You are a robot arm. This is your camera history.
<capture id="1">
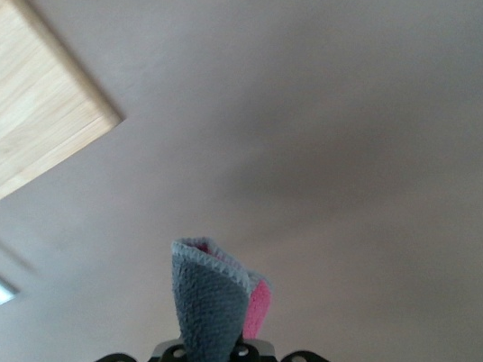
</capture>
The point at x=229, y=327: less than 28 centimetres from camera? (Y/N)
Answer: Y
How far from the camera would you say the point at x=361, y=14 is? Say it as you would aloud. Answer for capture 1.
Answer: twenty-nine centimetres
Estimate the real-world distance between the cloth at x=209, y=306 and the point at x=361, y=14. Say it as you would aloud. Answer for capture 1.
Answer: twenty-seven centimetres
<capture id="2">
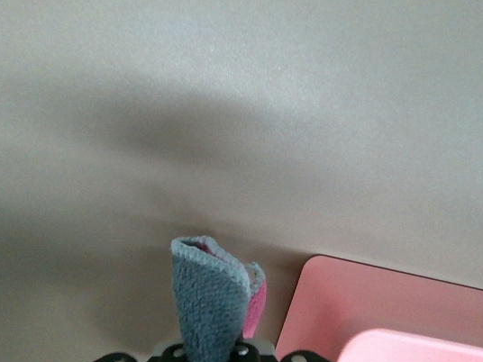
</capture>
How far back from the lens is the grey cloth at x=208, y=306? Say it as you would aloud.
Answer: eleven centimetres
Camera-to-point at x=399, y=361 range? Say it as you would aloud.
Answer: twenty-five centimetres
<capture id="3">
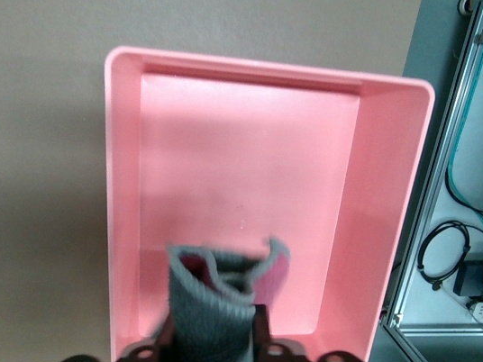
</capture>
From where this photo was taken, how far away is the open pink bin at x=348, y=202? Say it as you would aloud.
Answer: thirty-eight centimetres
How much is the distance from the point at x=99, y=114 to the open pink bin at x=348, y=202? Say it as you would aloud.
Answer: twenty-seven centimetres
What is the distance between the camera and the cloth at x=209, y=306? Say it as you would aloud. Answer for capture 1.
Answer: eleven centimetres
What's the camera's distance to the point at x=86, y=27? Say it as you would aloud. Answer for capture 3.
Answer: thirty-one centimetres
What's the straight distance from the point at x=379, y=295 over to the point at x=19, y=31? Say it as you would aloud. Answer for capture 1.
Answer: fifty-three centimetres
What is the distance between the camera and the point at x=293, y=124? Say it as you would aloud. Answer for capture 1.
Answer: thirty-six centimetres
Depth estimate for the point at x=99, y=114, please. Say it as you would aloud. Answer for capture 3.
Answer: thirty-three centimetres
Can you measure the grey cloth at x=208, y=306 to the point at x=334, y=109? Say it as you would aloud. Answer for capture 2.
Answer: sixteen centimetres
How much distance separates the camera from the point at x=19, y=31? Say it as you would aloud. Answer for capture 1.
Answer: thirty-six centimetres
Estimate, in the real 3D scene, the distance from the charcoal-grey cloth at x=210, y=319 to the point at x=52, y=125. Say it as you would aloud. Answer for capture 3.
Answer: twenty-eight centimetres
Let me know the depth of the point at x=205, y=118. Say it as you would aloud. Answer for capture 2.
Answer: twenty-two centimetres
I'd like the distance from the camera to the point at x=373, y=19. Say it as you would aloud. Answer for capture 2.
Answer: twenty-one centimetres
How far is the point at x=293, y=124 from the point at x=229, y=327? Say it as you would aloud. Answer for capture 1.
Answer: twenty-eight centimetres
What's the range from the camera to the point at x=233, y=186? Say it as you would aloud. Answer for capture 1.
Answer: forty-three centimetres
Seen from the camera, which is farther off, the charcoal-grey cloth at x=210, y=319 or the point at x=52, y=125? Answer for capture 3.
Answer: the point at x=52, y=125
